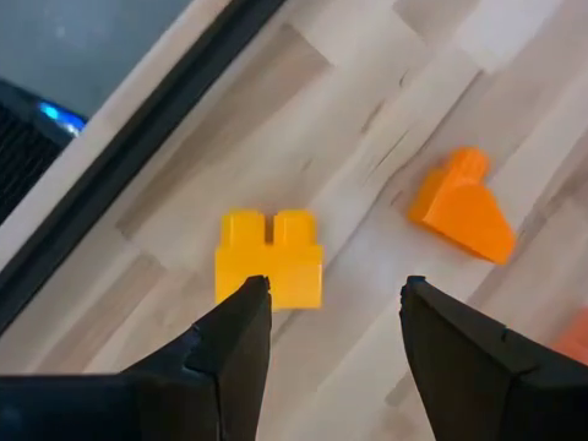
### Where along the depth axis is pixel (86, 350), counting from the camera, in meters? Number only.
0.256

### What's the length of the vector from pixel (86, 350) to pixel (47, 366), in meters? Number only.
0.026

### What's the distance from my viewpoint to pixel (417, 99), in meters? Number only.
0.267

